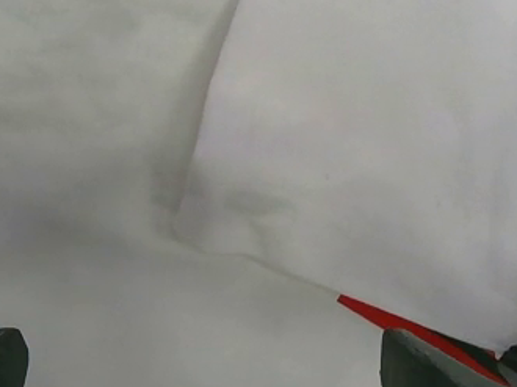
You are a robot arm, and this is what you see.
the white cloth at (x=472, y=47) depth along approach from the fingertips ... 13.1 cm
